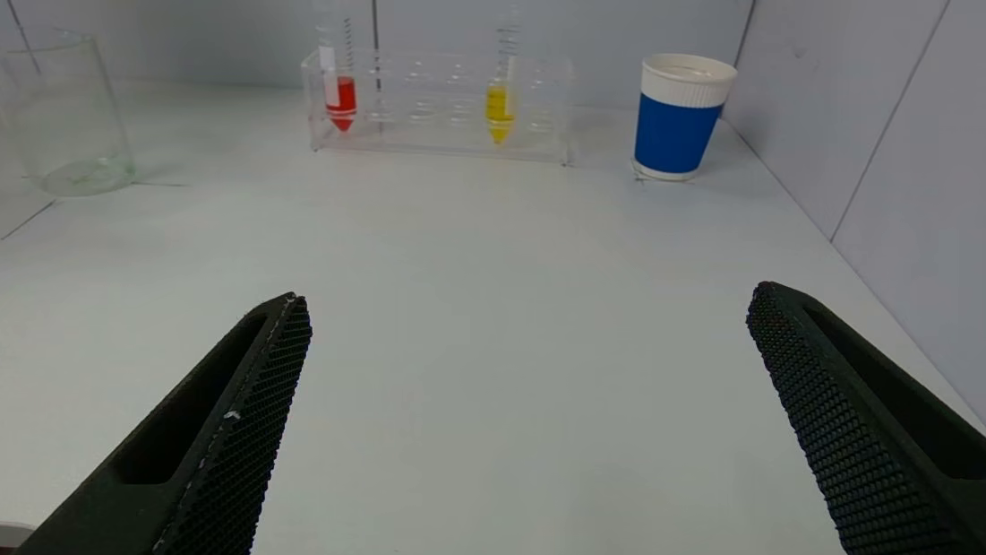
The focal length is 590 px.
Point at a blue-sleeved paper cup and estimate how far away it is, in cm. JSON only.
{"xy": [684, 86], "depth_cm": 45.9}
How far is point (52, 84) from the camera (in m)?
0.39
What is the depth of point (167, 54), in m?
0.65
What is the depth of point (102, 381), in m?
0.29
